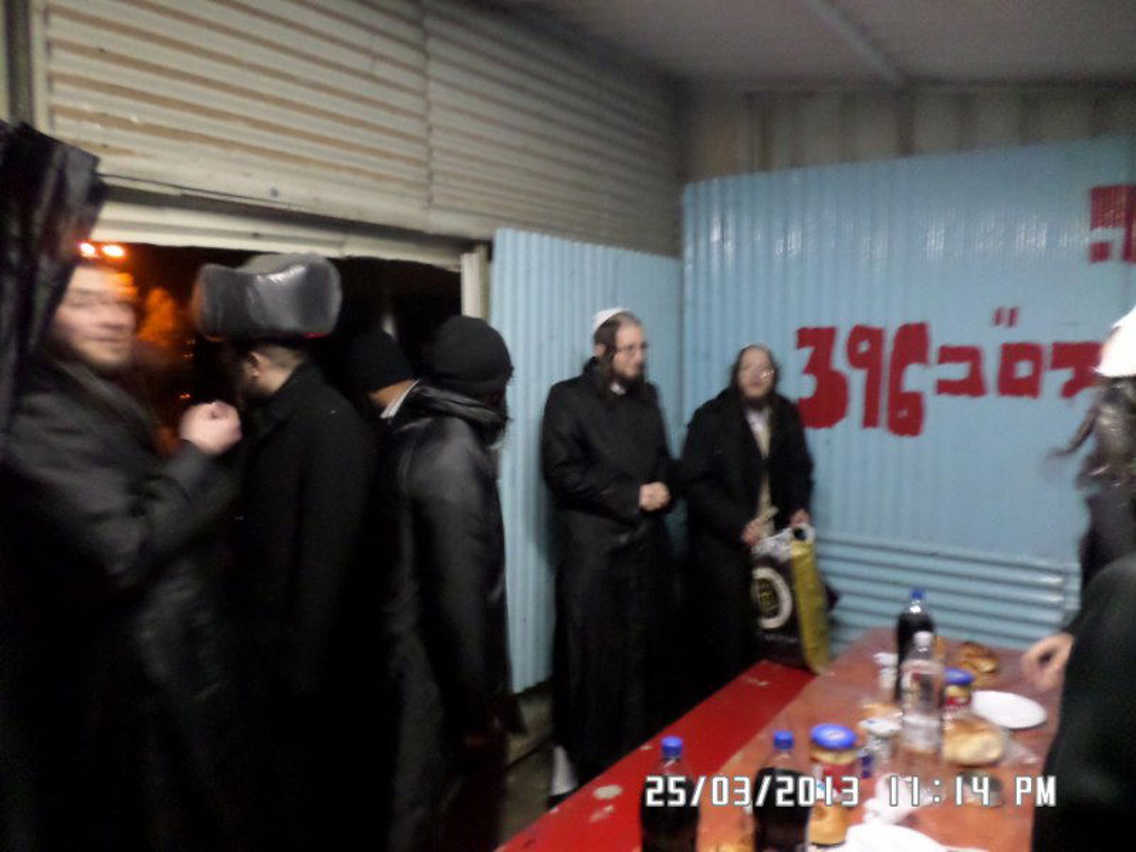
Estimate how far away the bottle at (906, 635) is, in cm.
217.4
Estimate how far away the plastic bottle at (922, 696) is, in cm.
181.1
